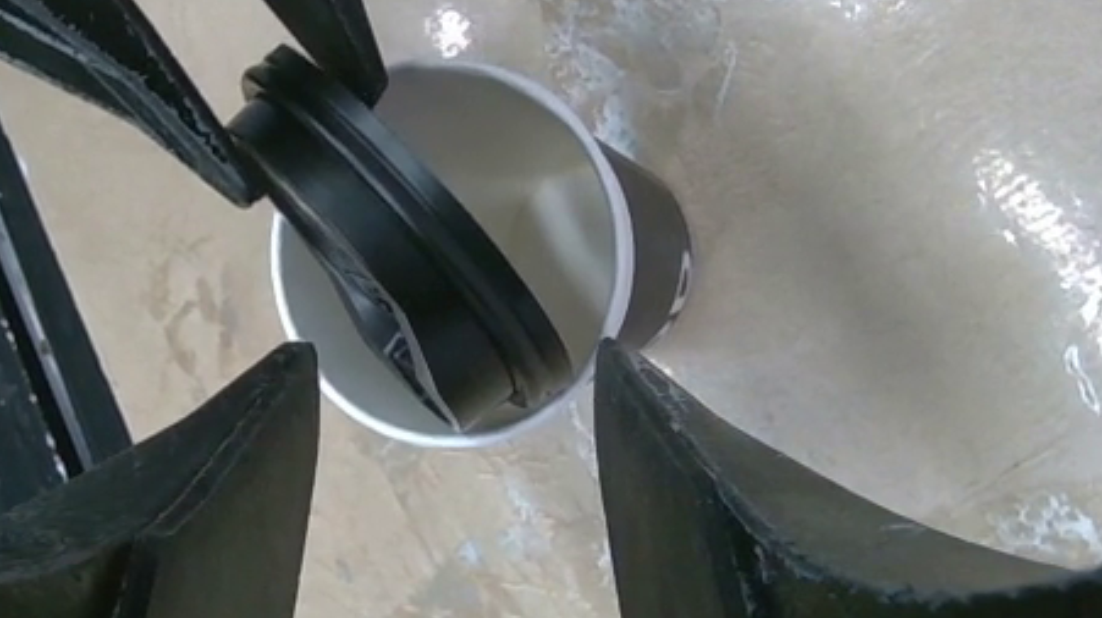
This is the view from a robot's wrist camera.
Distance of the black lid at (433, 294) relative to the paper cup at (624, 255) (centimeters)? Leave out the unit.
5.1
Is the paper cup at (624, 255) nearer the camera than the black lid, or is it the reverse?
black lid
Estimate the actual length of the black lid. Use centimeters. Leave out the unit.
7.8
